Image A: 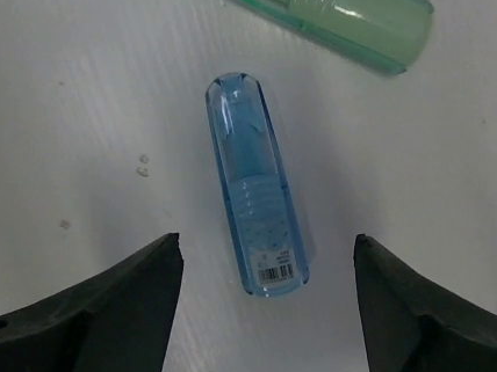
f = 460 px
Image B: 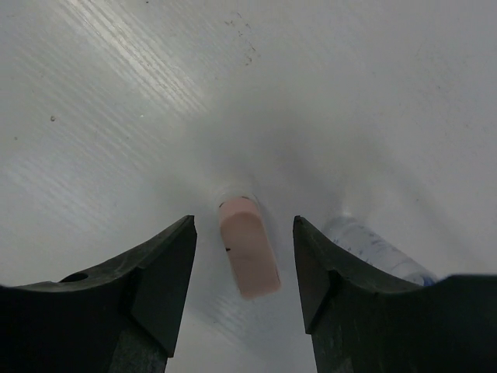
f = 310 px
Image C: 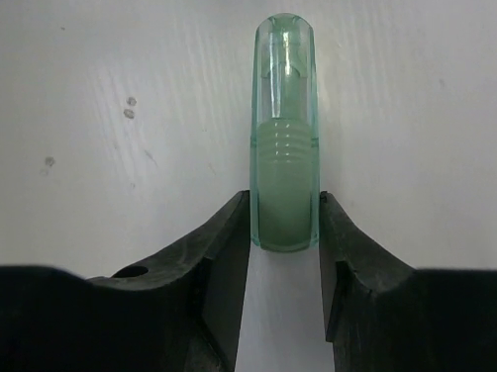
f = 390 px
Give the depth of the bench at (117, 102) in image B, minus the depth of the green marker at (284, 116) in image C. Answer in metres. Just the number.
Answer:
0.026
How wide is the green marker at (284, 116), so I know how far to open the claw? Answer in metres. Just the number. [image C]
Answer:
0.025
